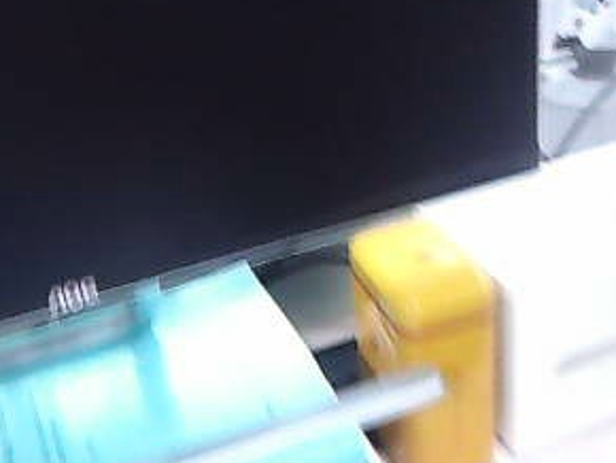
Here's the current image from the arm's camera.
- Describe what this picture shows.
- A blurry, tilted close-up shows a large dark panel above a shiny teal item, a yellow box-like object with rounded corners, and a pale grey rod, with a bright white surface to the right.
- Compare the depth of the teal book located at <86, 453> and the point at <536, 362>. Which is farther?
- the point at <536, 362>
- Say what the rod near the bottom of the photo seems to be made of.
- It looks like metal or pale grey plastic, though the blur makes it hard to be certain.
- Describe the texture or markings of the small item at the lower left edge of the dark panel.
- It has a row of pale, closely spaced ridges, like the loops of a coil.
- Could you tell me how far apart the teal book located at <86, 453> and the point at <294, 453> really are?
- about 10.8 centimetres
